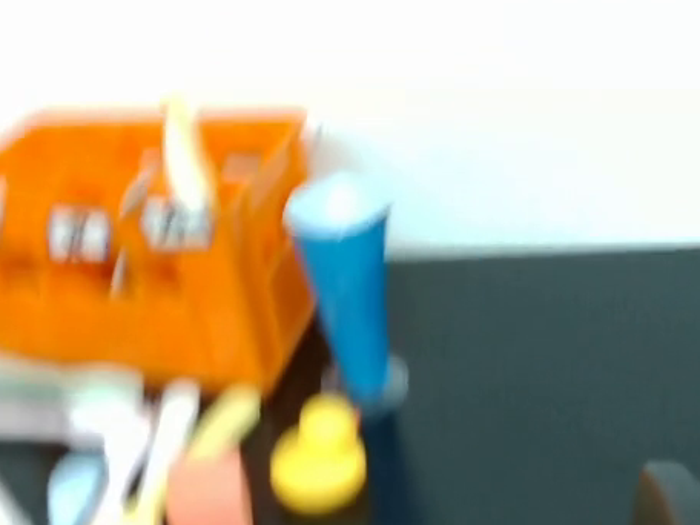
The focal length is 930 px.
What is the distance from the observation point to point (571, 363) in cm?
54.6

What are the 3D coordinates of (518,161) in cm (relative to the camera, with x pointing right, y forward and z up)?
(11.2, 62.5, 6.7)

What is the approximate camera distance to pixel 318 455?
1.542 ft

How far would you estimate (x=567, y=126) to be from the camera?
0.61 meters

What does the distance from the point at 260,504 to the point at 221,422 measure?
0.203 ft

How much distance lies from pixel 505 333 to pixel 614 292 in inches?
3.14

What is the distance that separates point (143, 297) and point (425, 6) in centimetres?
24.5

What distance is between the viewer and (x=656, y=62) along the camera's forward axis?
57.5 centimetres

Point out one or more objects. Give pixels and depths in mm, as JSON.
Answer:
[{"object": "holder", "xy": [117, 292], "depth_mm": 526}]

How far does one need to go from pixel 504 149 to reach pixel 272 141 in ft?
0.51

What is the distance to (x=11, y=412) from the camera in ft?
1.82

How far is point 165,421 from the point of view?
52.9 centimetres

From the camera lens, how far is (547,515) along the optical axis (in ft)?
1.49

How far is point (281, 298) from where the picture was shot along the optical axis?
1.762ft

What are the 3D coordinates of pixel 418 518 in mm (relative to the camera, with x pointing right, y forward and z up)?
(34, 460, -127)
